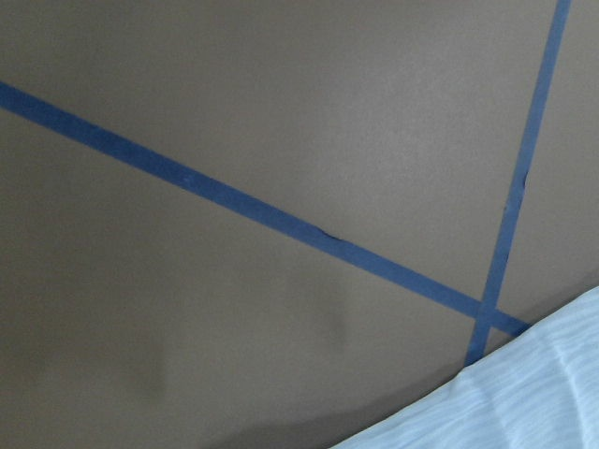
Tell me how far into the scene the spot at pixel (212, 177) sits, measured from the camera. approx. 19.1 cm
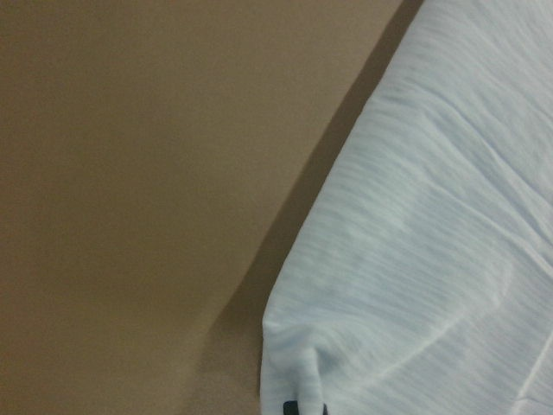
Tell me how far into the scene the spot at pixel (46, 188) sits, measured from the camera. approx. 13.8 cm
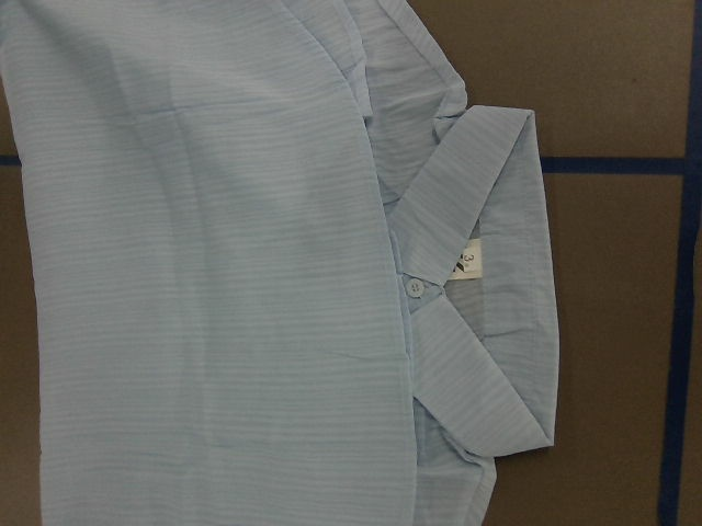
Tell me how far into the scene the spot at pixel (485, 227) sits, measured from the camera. approx. 31.7 cm
